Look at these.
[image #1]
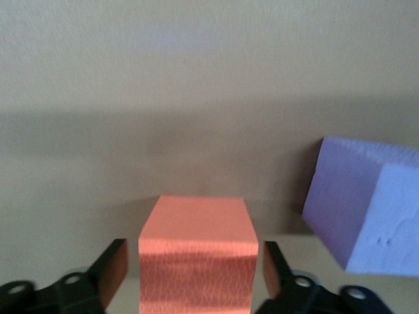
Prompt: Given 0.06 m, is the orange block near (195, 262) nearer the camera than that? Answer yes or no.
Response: No

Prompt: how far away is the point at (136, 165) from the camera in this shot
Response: About 0.170 m

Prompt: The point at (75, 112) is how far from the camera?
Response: About 0.156 m

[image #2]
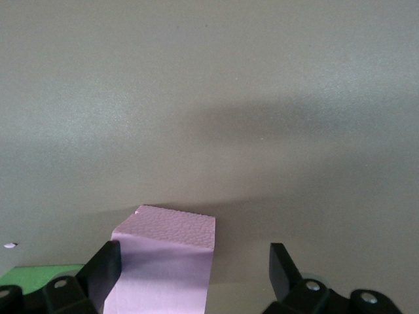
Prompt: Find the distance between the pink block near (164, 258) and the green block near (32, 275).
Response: About 0.124 m

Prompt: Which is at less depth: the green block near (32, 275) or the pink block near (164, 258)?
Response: The pink block

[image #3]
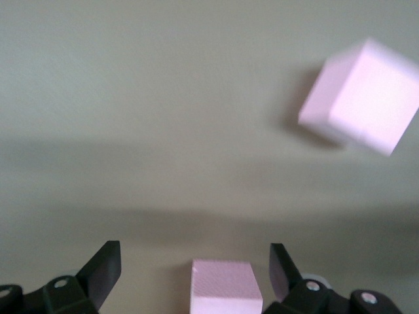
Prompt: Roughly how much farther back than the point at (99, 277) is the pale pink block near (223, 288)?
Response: About 0.088 m

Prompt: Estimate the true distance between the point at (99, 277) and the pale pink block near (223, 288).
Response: About 0.119 m

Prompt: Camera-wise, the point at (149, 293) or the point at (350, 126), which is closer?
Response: The point at (350, 126)

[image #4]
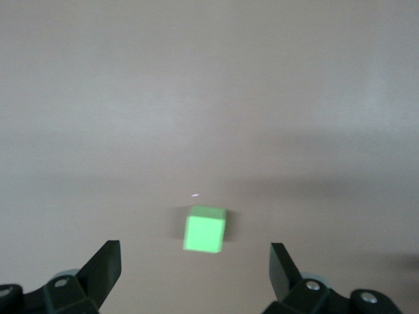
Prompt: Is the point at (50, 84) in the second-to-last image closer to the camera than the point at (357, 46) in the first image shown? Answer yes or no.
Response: No

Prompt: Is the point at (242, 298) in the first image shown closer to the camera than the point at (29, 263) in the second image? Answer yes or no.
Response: Yes

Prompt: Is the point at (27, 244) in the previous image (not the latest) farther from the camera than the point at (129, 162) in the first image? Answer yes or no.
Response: Yes

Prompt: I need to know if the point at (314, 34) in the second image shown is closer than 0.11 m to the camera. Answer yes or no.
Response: No

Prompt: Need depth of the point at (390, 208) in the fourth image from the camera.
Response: About 0.456 m

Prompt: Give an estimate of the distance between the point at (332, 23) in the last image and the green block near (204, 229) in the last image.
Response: About 0.410 m

